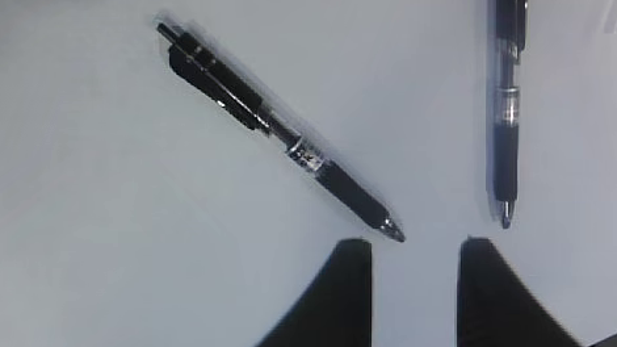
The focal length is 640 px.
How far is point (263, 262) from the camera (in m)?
0.304
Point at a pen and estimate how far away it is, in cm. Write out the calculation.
Pixel: (196, 65)
Endpoints: (161, 35), (403, 237)
Size in pixels = sqrt((403 - 161)**2 + (237 - 35)**2) = 315 px
Physical size ~ 14.3 cm
Depth = focal length * physical size / size in pixels = 640 * 14.3 / 315 = 29.1 cm
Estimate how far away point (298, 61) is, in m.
0.286
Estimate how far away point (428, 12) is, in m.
0.295
